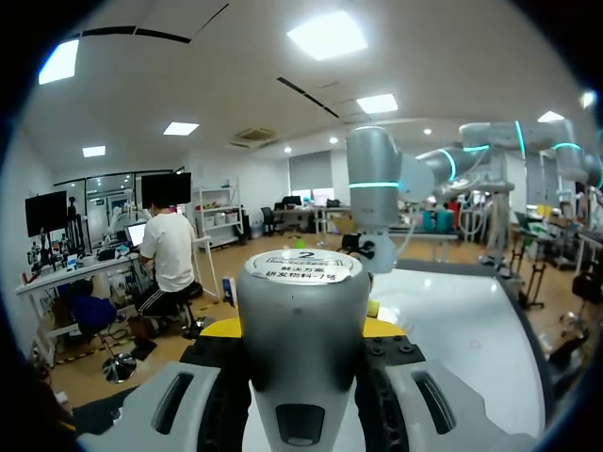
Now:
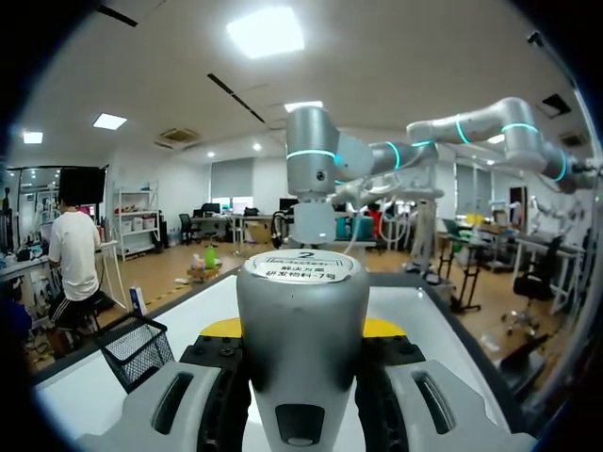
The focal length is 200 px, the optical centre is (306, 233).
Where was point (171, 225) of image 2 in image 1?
[254, 218]
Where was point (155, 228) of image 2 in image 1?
[238, 222]
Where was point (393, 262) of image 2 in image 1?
[470, 254]
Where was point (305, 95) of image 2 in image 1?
[376, 90]
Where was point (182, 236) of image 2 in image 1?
[264, 229]
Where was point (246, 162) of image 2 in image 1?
[324, 155]
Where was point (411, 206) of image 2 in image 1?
[486, 196]
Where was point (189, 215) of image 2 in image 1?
[271, 208]
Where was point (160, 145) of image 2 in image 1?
[236, 145]
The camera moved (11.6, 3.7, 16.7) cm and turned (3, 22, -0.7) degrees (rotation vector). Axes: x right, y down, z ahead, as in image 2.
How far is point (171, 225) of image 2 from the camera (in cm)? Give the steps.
Match in image 1: (254, 218)
Lens distortion: too large to triangulate
Depth ≈ 441.5 cm
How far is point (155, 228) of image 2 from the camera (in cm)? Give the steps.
Match in image 1: (238, 222)
Lens distortion: too large to triangulate
Depth ≈ 377.8 cm
